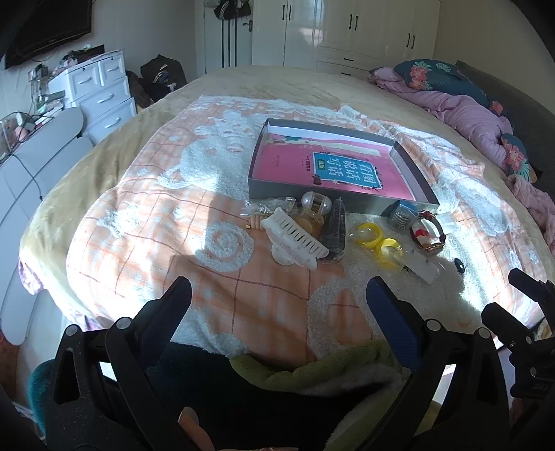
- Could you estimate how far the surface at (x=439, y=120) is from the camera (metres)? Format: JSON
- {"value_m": 0.92}
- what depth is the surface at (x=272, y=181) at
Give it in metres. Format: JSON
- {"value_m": 0.27}
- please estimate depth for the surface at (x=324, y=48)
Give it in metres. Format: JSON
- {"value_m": 1.93}
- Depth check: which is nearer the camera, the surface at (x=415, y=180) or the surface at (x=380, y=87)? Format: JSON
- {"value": "surface at (x=415, y=180)"}
